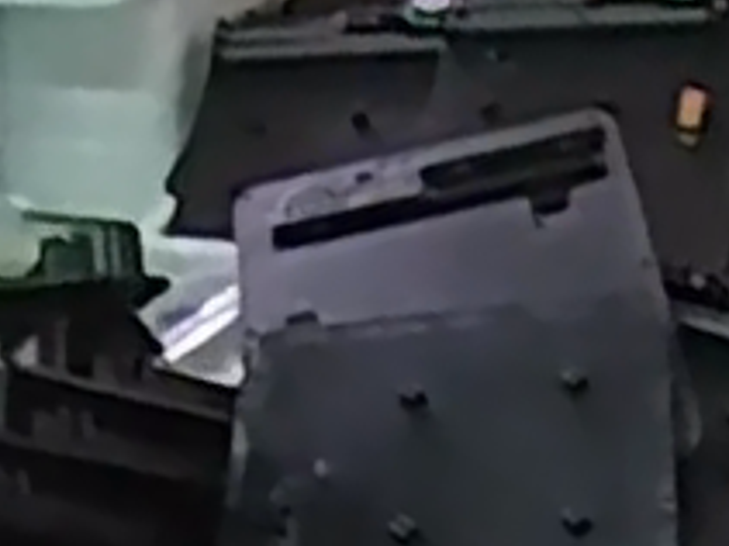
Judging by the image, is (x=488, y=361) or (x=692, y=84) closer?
(x=488, y=361)

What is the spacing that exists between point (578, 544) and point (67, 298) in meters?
0.137

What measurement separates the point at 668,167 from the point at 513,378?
0.722 ft

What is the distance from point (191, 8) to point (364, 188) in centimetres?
24.9

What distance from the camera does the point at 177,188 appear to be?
80.4cm

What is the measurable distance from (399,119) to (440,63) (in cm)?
2.6

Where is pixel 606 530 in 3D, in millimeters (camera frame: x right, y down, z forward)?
(56, 60, 508)

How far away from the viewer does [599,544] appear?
50.6 cm

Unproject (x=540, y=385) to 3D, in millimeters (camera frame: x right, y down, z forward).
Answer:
(44, 28, 545)

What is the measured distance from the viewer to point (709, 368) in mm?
559

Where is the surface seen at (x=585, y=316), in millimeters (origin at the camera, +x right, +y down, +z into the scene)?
(57, 11, 560)

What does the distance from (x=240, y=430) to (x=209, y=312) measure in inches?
3.14

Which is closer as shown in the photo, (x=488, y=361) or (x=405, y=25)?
(x=488, y=361)

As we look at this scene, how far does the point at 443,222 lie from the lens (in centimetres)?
60.2

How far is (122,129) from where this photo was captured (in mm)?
842

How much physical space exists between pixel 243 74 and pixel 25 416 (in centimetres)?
34.6

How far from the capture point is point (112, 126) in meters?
0.844

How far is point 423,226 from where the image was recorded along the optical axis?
60.4cm

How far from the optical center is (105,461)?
51.9 cm

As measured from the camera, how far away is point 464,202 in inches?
24.03
